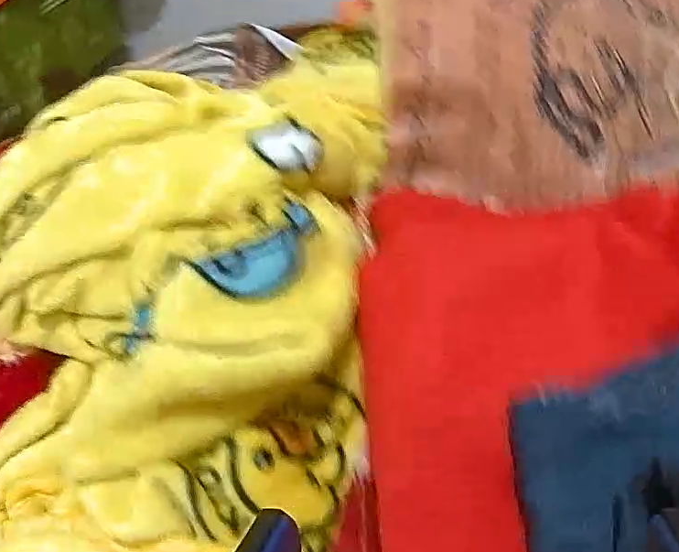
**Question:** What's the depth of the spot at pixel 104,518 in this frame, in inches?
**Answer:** 8.2

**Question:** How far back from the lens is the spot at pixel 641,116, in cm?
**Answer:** 38.2

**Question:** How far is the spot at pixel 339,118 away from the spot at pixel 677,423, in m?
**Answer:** 0.273

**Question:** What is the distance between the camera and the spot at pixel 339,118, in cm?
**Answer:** 35.9

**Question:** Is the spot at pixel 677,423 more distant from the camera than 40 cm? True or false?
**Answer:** False.

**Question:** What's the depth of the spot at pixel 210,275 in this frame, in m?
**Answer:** 0.242

